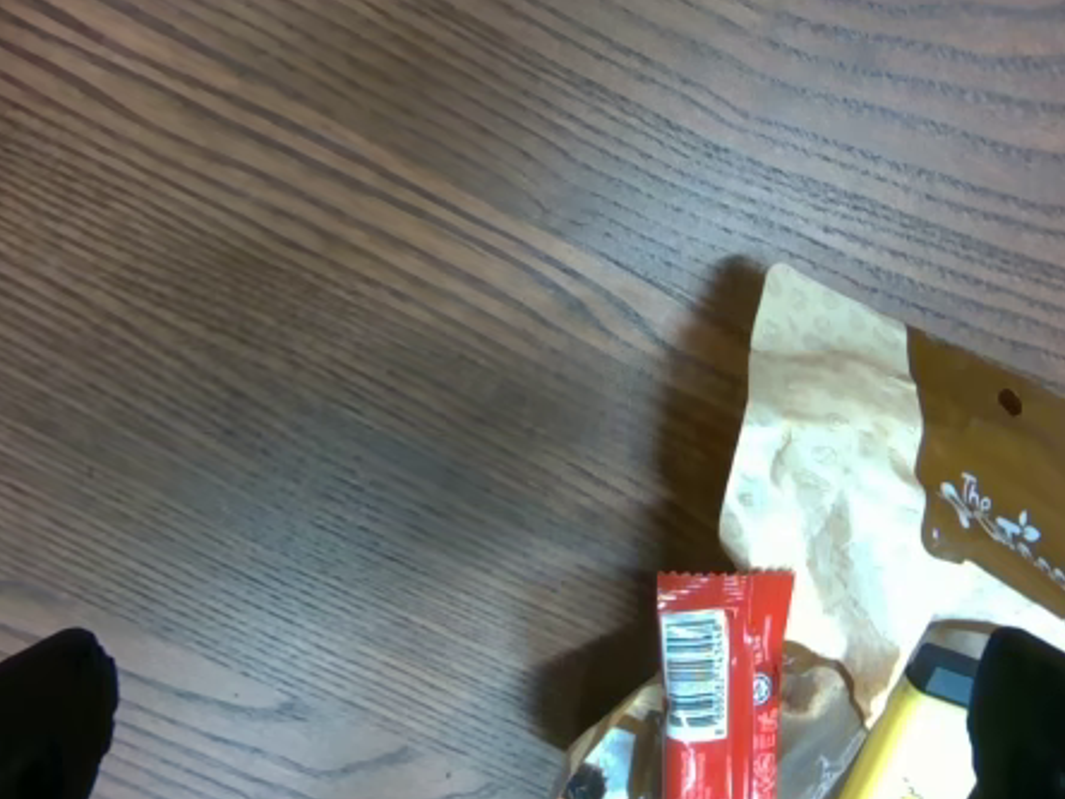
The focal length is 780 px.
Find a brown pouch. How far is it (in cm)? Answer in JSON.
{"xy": [946, 497], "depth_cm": 18.5}
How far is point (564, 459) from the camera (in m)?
0.226
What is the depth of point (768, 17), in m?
0.201
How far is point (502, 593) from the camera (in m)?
0.235
